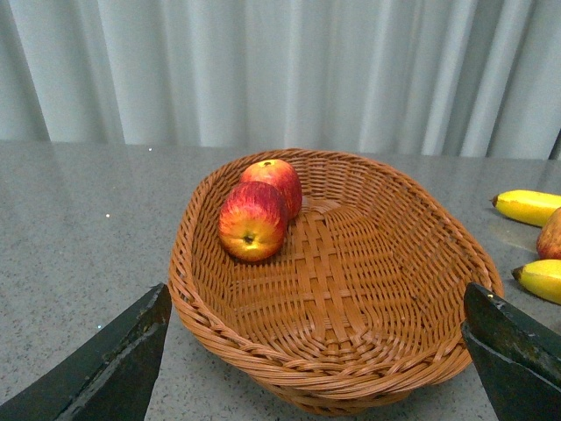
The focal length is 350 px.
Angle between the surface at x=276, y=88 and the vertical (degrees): 1
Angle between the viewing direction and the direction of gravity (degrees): 62
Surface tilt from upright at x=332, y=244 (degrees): 88
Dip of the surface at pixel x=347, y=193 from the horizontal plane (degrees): 69
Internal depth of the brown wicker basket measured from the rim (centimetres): 5.7
